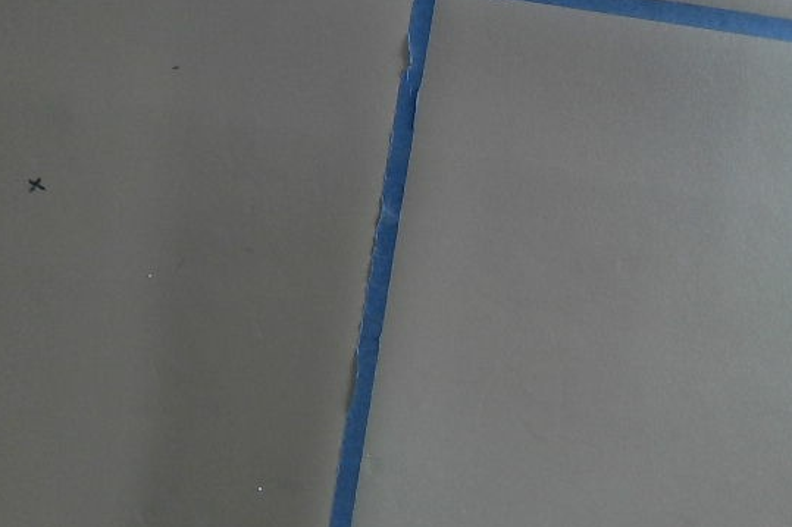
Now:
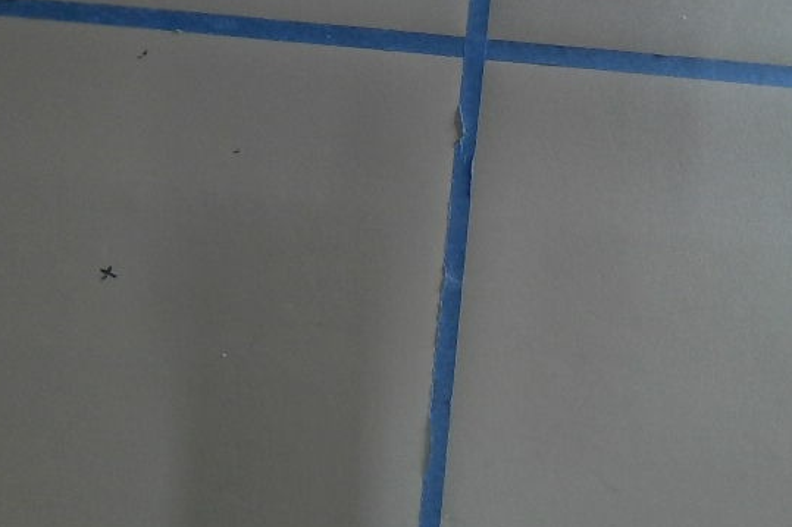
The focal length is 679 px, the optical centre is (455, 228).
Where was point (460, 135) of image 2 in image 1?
[407, 65]
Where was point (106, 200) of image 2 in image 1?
[40, 109]
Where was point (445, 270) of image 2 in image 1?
[383, 203]
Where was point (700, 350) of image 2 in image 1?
[640, 302]
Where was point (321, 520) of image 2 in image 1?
[240, 451]
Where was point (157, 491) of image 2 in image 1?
[75, 410]
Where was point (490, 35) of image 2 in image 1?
out of view
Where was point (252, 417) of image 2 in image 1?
[175, 342]
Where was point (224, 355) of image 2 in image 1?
[150, 277]
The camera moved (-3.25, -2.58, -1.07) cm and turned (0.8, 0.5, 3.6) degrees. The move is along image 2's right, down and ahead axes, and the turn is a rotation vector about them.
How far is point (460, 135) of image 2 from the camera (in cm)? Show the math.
Same point in image 1: (407, 65)
Lens distortion: small
With the camera's turn undone = (407, 65) rotated by (-0.8, -0.5, -3.6) degrees = (391, 78)
Parallax in x = 391 - 460 = -69 px
Pixels from centre = 391 - 455 = -64 px
Depth = (focal length × move right - pixels from centre × move ahead) / parallax = (679 × (-3.25) - (-64) × (-1.07)) / (-69) = (-2206.75 - 68.48) / (-69) = -2275.23 / (-69) = 33.0 cm
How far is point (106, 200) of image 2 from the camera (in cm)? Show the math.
Same point in image 1: (40, 109)
Lens distortion: small
With the camera's turn undone = (40, 109) rotated by (-0.8, -0.5, -3.6) degrees = (26, 145)
Parallax in x = 26 - 106 = -80 px
Pixels from centre = 26 - 455 = -429 px
Depth = (focal length × move right - pixels from centre × move ahead) / parallax = (679 × (-3.25) - (-429) × (-1.07)) / (-80) = (-2206.75 - 459.03) / (-80) = -2665.78 / (-80) = 33.3 cm
